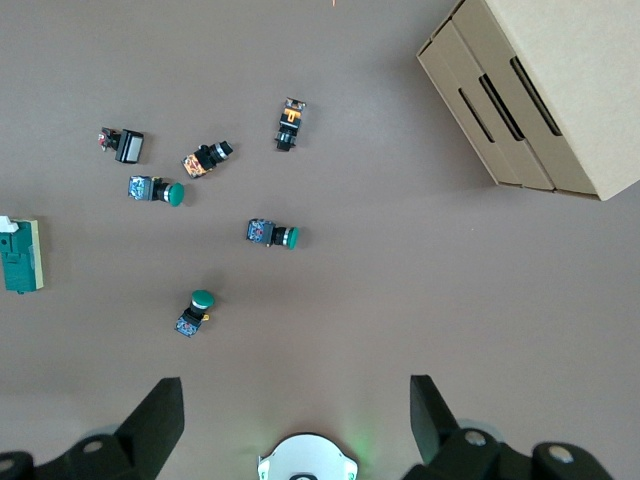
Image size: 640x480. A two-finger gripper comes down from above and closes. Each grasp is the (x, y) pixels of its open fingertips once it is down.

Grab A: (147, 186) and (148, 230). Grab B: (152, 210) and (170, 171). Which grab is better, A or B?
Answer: B

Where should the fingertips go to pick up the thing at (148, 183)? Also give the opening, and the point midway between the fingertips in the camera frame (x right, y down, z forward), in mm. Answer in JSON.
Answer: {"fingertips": [[157, 205], [161, 172]], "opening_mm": 55, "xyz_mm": [-265, -86, 629]}

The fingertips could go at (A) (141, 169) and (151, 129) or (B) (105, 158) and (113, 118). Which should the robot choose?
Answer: B

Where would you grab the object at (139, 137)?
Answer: [[121, 125], [122, 168]]

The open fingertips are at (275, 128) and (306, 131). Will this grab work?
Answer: Yes

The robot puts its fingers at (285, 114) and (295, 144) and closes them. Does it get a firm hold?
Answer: No

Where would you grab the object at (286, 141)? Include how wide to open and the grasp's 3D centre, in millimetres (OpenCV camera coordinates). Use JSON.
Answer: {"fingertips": [[275, 122], [306, 131]], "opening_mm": 50, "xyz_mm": [-50, -179, 604]}

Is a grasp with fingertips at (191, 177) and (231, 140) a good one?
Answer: Yes

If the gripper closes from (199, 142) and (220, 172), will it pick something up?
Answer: Yes

